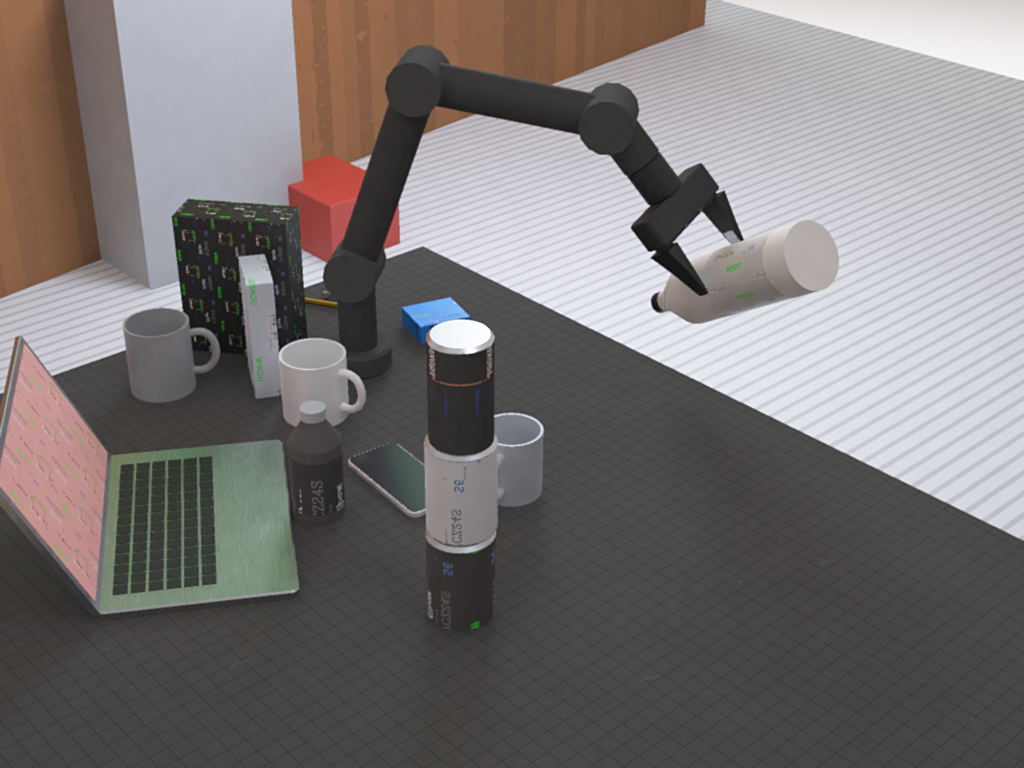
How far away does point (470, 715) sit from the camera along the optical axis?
56.21 inches

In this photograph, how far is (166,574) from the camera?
5.249 feet

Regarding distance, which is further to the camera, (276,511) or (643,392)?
(643,392)

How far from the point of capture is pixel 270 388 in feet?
6.423

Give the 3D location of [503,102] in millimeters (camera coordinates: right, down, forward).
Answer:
(-11, -350, 1802)

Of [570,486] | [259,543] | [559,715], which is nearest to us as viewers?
[559,715]

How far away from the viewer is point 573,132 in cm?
182.2

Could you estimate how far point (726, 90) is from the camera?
6064mm

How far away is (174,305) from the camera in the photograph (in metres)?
4.283

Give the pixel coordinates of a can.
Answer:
[460,387]

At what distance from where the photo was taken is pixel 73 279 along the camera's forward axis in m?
4.431

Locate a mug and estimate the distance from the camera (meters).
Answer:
(163, 354), 1.917 meters

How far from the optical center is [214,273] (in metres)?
2.010

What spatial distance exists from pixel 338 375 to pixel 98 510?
357mm

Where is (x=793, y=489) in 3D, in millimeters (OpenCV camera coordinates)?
(345, 129, 1780)

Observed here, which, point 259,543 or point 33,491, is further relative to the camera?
point 259,543

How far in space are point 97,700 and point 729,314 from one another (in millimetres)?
921

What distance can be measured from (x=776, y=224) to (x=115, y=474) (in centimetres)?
342.1

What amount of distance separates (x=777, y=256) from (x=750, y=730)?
1.974ft
